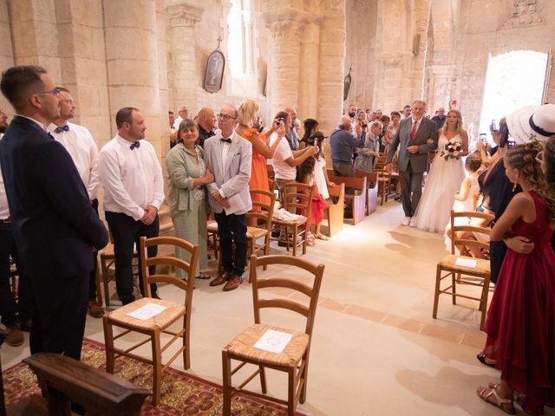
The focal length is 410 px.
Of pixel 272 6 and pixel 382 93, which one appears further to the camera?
pixel 382 93

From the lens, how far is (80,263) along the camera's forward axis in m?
2.25

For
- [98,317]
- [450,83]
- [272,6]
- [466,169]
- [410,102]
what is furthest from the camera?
[450,83]

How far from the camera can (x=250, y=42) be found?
15180mm

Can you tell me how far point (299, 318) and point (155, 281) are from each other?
1.42m

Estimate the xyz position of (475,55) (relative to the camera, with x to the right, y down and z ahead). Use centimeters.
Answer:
(773, -597, 1609)

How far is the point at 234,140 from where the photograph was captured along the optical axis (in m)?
4.23

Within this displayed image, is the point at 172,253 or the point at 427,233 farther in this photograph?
the point at 427,233

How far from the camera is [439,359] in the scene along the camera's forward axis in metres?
3.20

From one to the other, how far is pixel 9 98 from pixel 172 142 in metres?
5.94

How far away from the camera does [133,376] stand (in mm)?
2906

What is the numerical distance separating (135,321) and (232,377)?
2.71ft

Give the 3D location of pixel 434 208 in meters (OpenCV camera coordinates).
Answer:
(2.54, 0.01, 6.66)

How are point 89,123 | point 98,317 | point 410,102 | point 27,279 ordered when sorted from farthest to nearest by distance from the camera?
1. point 410,102
2. point 89,123
3. point 98,317
4. point 27,279

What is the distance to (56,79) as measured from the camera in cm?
437

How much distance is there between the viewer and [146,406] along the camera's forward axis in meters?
2.61

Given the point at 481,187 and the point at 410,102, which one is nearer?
the point at 481,187

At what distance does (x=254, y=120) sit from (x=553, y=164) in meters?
3.02

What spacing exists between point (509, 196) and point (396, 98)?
1128 cm

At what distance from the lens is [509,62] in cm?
1802

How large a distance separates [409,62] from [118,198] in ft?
39.5

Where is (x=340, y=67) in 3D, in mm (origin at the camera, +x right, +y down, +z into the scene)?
(1320, -2959, 8664)

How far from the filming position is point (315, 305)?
96.8 inches
